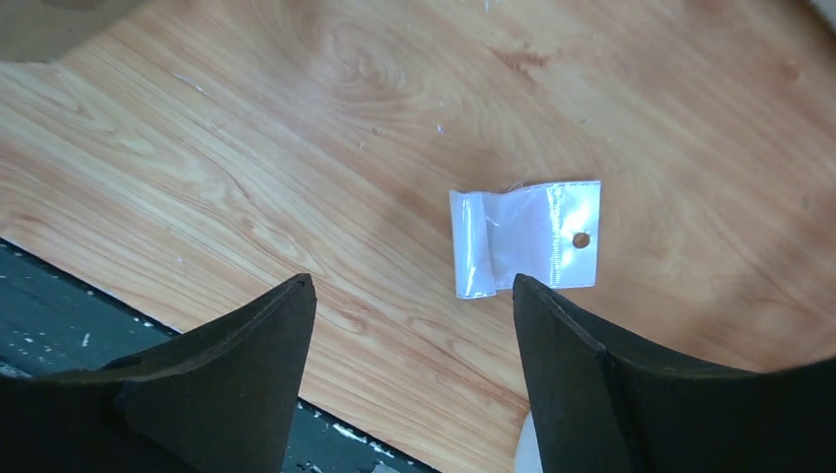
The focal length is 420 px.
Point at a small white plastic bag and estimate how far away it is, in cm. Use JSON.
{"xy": [526, 229], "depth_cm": 19.6}
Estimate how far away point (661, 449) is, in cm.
6.1
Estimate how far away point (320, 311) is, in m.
0.215
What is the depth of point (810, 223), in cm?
19.5
